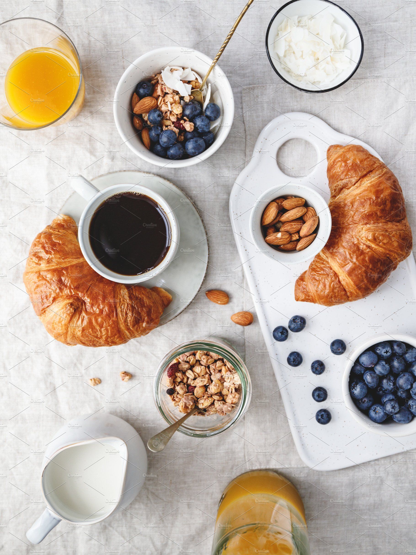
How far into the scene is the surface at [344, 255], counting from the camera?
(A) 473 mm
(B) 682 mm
A
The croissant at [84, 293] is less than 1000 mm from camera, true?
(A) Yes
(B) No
A
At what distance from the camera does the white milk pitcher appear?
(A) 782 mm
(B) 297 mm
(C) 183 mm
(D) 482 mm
D
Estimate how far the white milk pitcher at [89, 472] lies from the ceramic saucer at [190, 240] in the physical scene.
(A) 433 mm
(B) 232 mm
B
